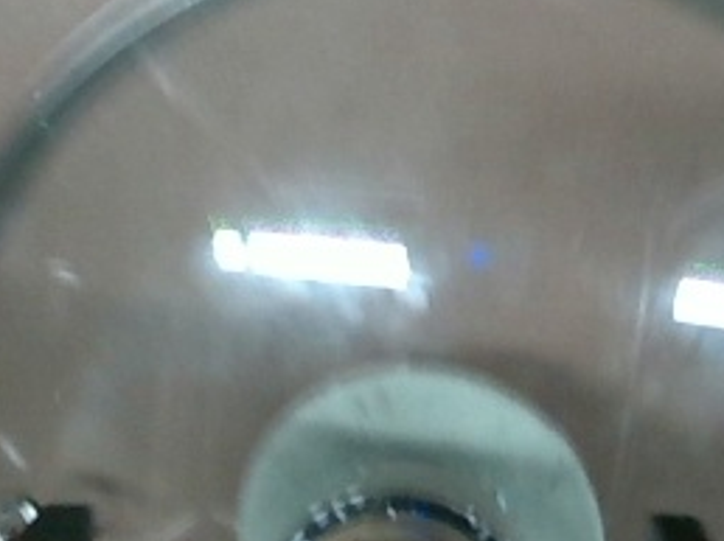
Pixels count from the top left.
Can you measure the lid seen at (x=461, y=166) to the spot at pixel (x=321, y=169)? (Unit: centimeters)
3.1
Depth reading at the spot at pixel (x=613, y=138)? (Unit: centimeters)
22.6
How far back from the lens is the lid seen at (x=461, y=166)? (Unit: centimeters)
23.3
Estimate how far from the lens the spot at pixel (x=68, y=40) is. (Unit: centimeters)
24.1
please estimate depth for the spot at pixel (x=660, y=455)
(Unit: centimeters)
23.9
